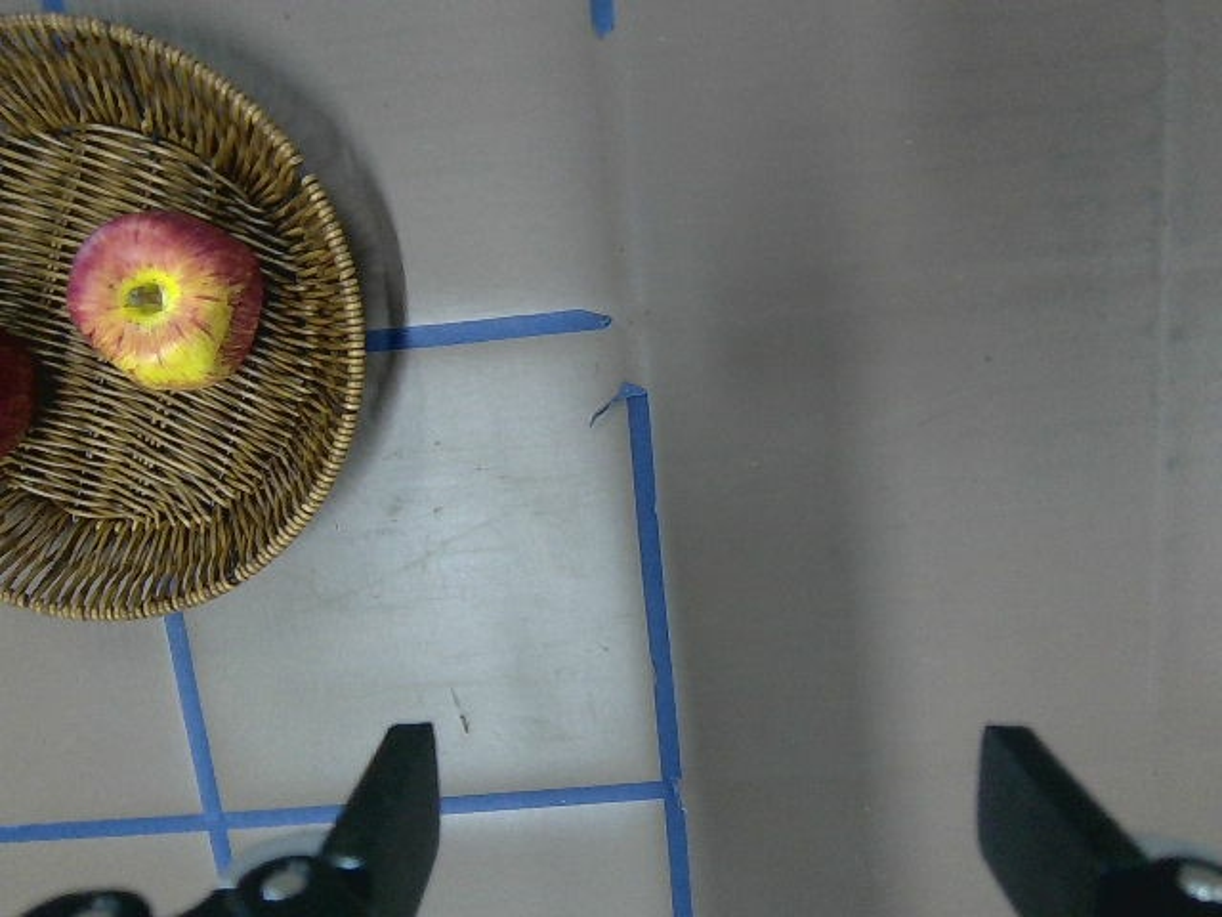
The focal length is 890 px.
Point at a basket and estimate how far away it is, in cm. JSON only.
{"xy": [146, 501], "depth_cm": 41.8}
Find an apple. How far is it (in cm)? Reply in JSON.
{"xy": [163, 287], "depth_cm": 34.4}
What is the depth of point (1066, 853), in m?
0.107
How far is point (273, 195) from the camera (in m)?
0.380
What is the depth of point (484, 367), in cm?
40.7
